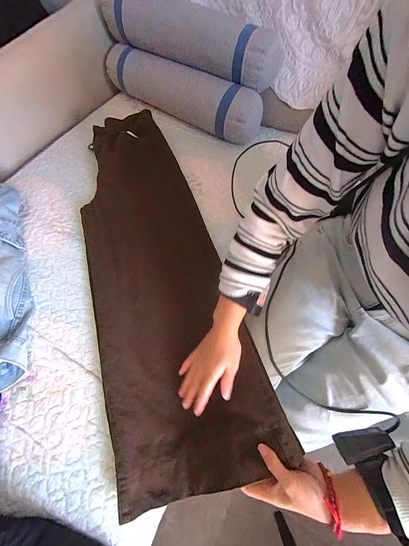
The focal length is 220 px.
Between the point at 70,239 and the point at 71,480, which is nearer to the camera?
the point at 71,480

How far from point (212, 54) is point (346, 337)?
849mm

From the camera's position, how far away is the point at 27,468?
37.7 cm

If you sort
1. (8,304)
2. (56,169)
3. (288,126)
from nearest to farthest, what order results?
(8,304)
(56,169)
(288,126)

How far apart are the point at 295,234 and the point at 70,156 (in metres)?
0.728

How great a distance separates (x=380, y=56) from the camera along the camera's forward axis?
0.524 ft

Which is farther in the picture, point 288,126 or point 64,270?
point 288,126

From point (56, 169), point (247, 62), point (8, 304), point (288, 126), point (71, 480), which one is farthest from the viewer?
point (288, 126)

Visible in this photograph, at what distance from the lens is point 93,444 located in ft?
1.273

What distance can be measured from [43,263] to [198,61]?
752 mm

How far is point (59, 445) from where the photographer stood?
1.272ft

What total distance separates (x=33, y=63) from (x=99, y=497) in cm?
112.9

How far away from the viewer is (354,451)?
0.306 metres

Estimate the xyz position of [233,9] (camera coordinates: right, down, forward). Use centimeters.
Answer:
(8.6, -78.5, 64.8)

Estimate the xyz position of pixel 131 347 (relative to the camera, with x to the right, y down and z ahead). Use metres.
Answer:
(-0.141, 0.144, 0.429)

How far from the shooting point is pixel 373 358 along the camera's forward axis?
38.7cm

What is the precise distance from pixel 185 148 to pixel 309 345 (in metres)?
0.670

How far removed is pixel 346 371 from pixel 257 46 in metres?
0.818

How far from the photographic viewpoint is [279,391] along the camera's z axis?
0.461 m

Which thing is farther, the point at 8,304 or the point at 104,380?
the point at 8,304

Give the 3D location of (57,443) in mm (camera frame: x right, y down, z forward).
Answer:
(-256, 297, 389)

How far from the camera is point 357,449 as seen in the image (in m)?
0.307

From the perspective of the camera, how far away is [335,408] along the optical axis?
41.2 cm
